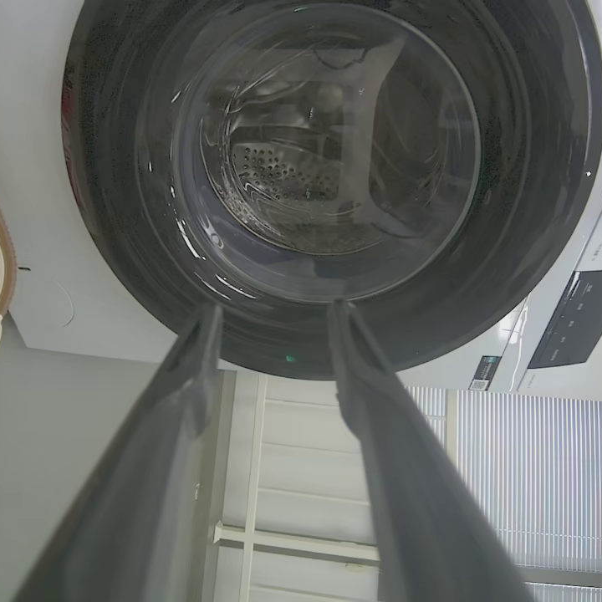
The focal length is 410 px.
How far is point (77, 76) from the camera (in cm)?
36.3
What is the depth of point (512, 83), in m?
0.330
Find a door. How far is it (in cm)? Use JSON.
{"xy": [528, 167], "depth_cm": 36.0}
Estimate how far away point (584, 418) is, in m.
1.805
